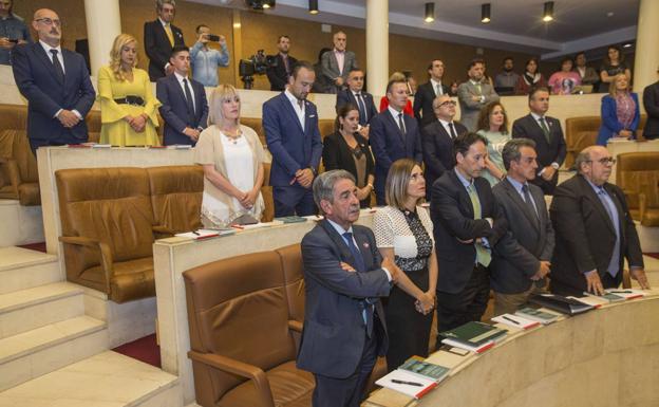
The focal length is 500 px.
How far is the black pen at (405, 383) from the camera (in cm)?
176.8
